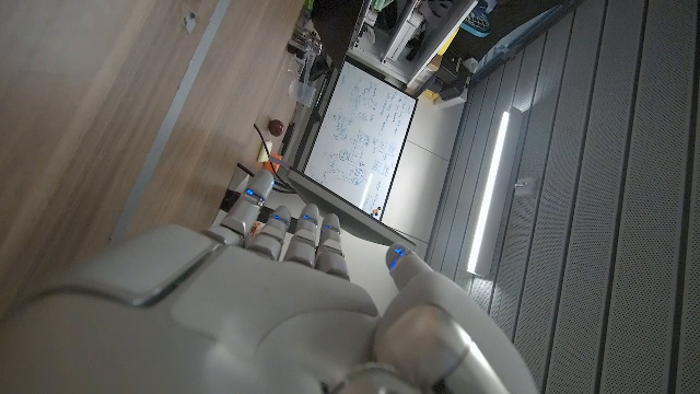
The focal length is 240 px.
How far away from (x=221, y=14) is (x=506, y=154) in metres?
2.12

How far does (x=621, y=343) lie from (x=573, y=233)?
0.49 m

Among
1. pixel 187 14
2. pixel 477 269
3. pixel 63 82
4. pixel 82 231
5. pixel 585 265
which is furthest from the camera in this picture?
pixel 477 269

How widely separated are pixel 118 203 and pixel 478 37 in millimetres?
2549

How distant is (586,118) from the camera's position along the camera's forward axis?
1.44m

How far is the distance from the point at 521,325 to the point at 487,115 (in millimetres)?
1738

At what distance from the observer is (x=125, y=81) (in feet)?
0.55

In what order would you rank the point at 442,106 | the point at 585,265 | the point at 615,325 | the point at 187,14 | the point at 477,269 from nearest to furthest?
1. the point at 187,14
2. the point at 615,325
3. the point at 585,265
4. the point at 477,269
5. the point at 442,106

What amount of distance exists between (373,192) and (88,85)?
2053 mm

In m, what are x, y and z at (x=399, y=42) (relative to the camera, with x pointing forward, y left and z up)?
(2.139, -0.482, 1.311)

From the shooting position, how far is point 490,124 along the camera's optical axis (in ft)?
7.37

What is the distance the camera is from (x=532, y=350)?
1313mm

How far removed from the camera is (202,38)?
23.7cm

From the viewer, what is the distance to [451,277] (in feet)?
6.80

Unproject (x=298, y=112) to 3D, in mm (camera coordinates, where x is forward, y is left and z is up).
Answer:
(2020, 392, 700)

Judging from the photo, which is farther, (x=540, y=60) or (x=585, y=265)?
(x=540, y=60)

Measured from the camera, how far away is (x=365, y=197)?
7.009 ft

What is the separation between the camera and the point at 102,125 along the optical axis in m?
0.16

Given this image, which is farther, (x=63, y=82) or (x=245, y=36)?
(x=245, y=36)

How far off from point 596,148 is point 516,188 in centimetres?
46.1

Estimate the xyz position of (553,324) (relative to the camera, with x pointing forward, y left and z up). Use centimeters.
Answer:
(126.0, -108.5, -58.2)

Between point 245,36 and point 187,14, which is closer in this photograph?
point 187,14

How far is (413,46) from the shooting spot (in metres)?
2.25
